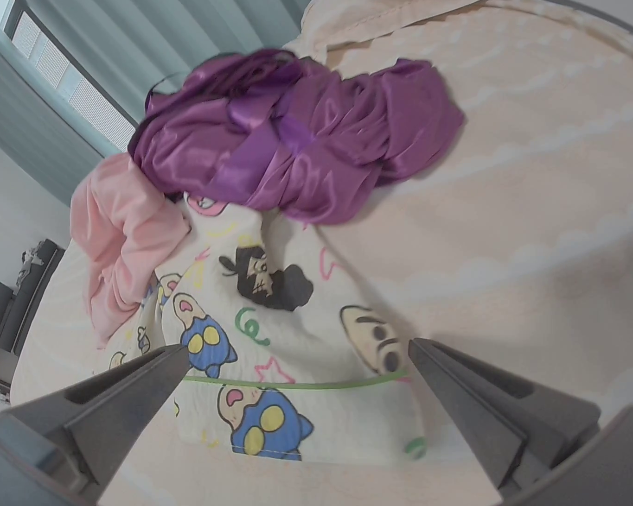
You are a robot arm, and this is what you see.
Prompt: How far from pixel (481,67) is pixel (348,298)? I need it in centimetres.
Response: 27.5 centimetres.

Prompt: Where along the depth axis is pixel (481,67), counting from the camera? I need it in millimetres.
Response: 184 millimetres.

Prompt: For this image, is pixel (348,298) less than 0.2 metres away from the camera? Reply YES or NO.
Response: YES.

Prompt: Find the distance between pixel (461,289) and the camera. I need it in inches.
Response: 4.6 inches.

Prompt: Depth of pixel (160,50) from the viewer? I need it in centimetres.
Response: 86.2 centimetres.

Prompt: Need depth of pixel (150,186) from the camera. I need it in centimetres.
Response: 15.2 centimetres.

